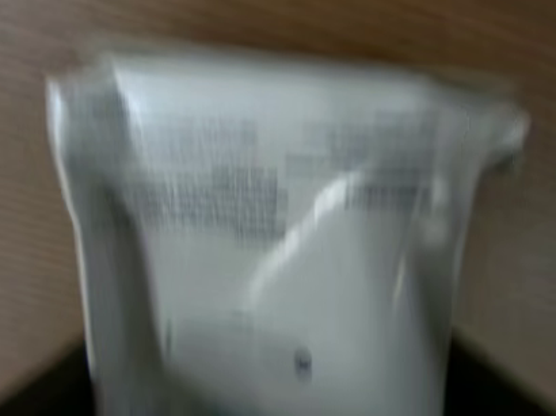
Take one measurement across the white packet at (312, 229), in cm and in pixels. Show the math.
Actual span ≈ 7.8 cm
Edge pixels: (75, 228), (464, 231)
Apparent span = √((464 − 75)² + (231 − 228)²) = 389 px
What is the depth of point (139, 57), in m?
0.09
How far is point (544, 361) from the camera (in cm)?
10.6
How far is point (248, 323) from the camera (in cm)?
7.2
